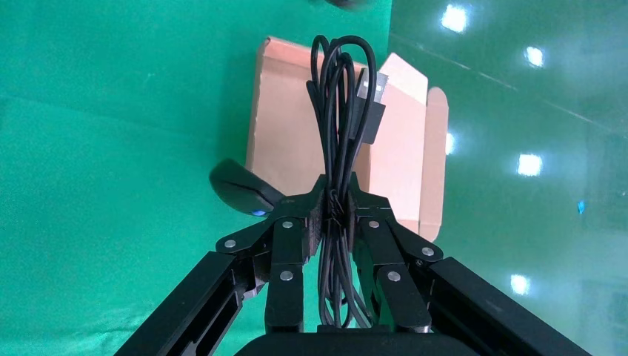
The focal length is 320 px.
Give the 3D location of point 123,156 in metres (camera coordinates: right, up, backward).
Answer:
(-0.235, 0.031, -0.391)

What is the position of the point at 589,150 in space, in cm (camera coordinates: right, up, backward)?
(76.1, 8.5, -88.9)

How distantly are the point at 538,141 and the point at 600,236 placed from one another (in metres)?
0.368

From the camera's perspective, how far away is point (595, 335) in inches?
33.45

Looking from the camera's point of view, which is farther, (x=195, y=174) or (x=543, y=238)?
(x=543, y=238)

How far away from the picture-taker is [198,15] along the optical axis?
0.441 m

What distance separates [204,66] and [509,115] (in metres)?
0.667

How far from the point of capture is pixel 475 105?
688 millimetres

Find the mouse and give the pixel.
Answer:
(241, 190)

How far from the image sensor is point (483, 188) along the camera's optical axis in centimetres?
68.6

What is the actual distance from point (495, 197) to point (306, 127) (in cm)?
46.9

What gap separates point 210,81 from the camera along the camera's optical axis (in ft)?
1.452

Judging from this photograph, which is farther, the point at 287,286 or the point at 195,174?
the point at 195,174

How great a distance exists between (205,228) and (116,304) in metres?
0.132

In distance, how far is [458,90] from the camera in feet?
2.187

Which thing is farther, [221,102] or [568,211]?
[568,211]

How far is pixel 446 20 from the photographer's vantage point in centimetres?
67.1

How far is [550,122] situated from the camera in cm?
81.3

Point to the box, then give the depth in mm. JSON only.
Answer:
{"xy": [284, 130], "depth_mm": 485}
